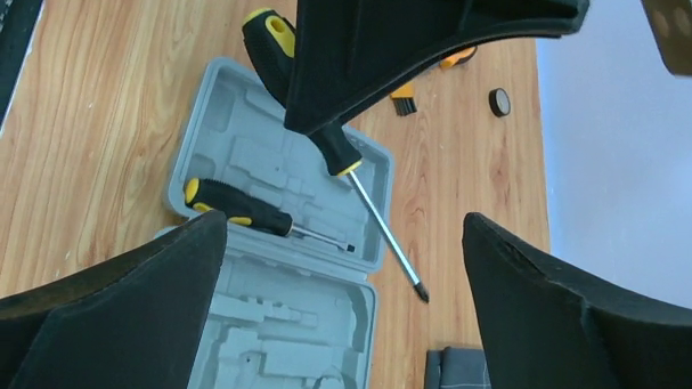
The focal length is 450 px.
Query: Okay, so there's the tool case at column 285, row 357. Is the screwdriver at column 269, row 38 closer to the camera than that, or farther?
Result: closer
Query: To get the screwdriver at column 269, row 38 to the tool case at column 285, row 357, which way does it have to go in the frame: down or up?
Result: down
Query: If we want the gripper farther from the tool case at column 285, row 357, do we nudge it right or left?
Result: right
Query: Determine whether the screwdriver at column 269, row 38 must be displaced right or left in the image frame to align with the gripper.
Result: right
